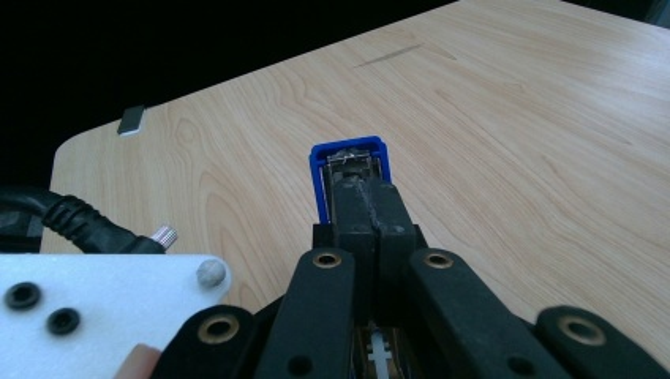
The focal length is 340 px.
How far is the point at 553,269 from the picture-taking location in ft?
0.62

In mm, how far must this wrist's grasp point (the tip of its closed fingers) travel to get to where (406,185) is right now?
140

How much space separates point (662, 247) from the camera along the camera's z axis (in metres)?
0.19

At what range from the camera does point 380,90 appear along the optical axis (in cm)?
33.5

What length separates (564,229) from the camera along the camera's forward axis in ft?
0.67

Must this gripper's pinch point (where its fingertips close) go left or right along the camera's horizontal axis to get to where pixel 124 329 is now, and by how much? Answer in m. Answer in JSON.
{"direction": "left", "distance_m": 0.044}

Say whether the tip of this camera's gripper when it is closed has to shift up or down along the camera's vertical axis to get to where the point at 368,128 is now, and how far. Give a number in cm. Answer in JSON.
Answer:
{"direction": "up", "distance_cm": 5.9}

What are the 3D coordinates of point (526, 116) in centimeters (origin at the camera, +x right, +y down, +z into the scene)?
(15.9, -6.0, 28.2)

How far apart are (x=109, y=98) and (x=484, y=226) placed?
1.708 feet

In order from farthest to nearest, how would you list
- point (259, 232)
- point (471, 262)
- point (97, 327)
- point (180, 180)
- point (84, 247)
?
point (180, 180) → point (259, 232) → point (471, 262) → point (84, 247) → point (97, 327)

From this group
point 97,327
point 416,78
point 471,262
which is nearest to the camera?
point 97,327

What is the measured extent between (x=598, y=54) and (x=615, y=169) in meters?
0.17

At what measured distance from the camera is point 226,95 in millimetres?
369

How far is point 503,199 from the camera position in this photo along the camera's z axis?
226 millimetres

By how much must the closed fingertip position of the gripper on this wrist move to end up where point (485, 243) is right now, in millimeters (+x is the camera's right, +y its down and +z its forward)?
(82, 26, 93)

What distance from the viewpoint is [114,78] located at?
1.576 feet

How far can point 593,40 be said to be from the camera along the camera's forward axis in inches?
13.72

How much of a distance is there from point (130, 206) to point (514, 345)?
0.29 m

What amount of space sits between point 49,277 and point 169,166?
0.853ft

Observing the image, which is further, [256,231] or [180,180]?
[180,180]

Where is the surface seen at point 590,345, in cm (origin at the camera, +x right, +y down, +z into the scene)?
(3.9, 2.4, 5.2)

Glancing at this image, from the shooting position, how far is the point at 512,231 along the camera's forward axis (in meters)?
0.21

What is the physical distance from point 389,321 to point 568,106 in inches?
11.40

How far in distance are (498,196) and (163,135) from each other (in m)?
0.30

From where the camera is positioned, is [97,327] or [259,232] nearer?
[97,327]

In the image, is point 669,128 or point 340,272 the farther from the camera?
point 669,128

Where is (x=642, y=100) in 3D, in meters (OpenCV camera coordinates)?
(0.249, -0.072, 0.276)
